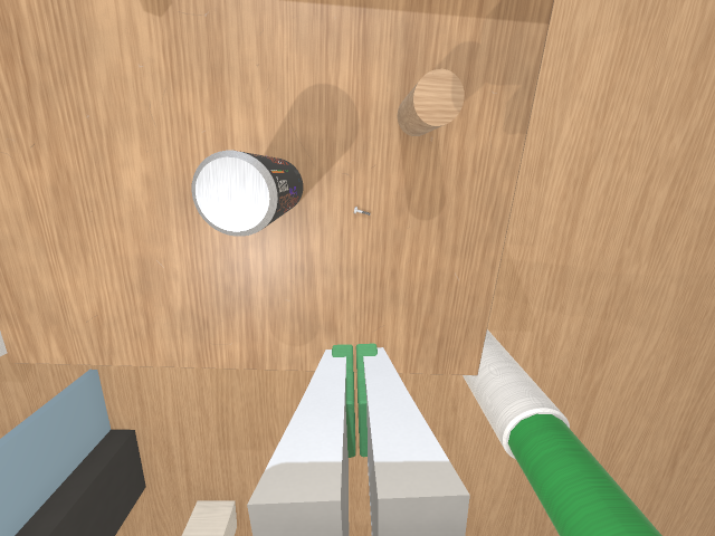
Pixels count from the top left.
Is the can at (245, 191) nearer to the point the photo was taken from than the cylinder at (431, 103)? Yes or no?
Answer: Yes.
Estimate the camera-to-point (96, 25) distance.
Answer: 27.3cm.
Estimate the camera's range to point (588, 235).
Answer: 120.9cm.
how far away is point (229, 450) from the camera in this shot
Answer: 146.5cm.
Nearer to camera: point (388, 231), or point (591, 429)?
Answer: Point (388, 231).
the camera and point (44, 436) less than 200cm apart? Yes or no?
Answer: Yes.
